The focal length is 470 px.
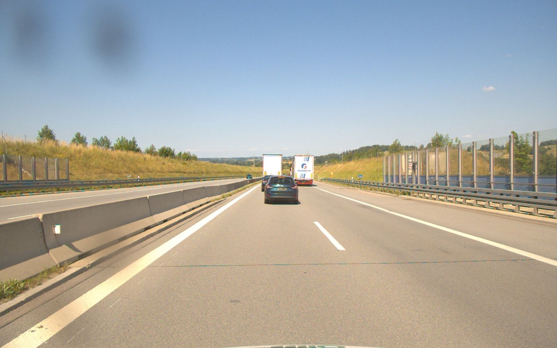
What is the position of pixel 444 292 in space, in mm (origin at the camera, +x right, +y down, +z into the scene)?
(2156, 1544, 6259)

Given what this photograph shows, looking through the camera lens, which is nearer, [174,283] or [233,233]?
[174,283]

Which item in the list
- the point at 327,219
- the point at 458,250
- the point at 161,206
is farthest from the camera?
the point at 327,219

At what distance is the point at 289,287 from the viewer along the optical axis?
6.38 meters

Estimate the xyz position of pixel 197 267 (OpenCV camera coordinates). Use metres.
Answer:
(-1.40, 1.50, 7.66)

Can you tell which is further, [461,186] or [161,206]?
[461,186]

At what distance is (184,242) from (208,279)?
3704 mm

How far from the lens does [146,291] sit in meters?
6.04

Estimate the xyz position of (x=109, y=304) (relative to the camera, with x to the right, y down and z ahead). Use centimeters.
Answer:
(-201, 147, 543)

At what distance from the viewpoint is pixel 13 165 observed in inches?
1604

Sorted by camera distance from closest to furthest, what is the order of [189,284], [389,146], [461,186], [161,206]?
[189,284] → [161,206] → [461,186] → [389,146]

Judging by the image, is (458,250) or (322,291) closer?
(322,291)

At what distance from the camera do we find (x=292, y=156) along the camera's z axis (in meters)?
61.2

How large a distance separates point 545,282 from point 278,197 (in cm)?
1627

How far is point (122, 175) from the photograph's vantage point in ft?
203

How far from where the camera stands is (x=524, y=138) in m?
36.8

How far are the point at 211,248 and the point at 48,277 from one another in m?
3.60

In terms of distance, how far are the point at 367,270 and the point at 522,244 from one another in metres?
4.95

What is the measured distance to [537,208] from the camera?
1913 centimetres

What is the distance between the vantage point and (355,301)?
18.7ft

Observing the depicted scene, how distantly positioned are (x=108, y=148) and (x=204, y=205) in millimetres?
63861

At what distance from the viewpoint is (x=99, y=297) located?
18.9 ft

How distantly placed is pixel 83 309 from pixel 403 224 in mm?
11234
